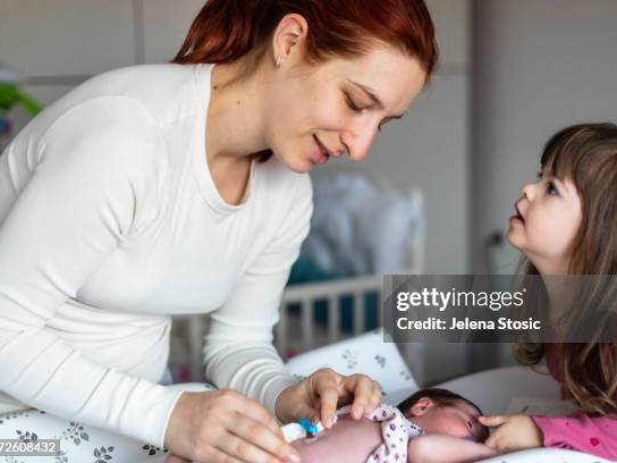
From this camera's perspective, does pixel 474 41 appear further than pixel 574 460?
Yes

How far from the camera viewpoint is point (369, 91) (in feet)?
2.87

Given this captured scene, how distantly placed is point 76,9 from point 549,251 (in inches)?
77.5

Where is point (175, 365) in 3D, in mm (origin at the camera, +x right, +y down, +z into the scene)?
(-371, 374, 2270)

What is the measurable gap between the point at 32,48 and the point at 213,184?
1.86m

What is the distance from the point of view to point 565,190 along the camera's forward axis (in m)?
1.01

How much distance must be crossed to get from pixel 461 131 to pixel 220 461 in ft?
6.68

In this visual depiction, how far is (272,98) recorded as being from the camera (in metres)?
0.94

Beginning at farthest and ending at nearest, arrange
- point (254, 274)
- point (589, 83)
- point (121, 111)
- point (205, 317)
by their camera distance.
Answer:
point (205, 317), point (589, 83), point (254, 274), point (121, 111)

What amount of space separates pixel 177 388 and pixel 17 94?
1.53 metres

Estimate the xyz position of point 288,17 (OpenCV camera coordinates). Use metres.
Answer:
(-0.02, -0.24, 0.91)

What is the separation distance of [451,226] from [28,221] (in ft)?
6.82

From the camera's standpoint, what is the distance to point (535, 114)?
238 cm

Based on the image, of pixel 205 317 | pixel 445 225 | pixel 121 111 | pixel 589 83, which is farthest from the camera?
pixel 445 225

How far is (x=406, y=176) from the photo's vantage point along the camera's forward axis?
276 centimetres

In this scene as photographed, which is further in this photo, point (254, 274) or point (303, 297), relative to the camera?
point (303, 297)

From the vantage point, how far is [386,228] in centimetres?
242

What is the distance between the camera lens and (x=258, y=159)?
1.09m

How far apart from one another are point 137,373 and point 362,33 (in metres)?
0.54

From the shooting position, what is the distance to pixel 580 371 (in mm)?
1031

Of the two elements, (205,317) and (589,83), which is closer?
(589,83)

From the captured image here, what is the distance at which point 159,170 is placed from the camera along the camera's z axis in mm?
906

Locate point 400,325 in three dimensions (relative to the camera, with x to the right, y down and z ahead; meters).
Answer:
(0.12, 0.13, 1.09)
